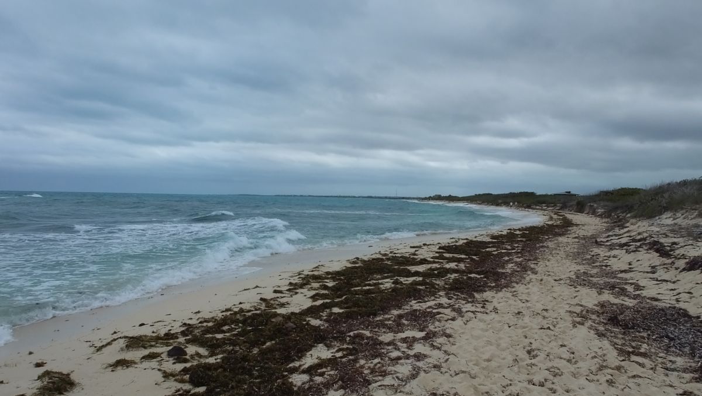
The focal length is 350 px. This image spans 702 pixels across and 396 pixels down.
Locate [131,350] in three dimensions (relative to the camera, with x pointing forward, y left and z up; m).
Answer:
(4.86, 3.03, -2.10)

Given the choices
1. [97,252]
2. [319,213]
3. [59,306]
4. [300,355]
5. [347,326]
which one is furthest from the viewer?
[319,213]

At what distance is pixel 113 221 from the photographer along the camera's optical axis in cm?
2391

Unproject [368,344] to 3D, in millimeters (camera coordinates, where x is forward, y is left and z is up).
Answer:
(4965, -252, -2059)

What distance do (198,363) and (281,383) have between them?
1271 millimetres

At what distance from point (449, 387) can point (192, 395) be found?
276cm

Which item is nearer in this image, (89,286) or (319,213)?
(89,286)

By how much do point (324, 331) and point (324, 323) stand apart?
452 mm

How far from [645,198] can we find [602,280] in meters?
23.3

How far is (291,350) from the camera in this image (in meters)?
4.80

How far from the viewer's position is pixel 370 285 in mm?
8438

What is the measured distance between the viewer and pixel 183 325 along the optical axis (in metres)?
5.89

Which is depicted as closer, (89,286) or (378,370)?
(378,370)

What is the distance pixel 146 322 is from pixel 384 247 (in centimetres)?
1057

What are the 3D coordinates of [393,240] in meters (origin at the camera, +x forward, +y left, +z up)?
(18.34, -2.21, -2.21)

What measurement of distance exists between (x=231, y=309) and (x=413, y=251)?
330 inches

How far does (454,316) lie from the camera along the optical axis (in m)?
6.11

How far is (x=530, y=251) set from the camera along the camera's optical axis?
44.0 ft

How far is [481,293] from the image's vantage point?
7625mm

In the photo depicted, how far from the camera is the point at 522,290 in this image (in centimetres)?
766

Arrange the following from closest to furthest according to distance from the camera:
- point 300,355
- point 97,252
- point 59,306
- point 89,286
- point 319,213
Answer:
point 300,355
point 59,306
point 89,286
point 97,252
point 319,213

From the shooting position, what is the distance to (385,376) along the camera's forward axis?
13.2 ft

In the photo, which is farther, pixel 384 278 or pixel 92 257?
pixel 92 257
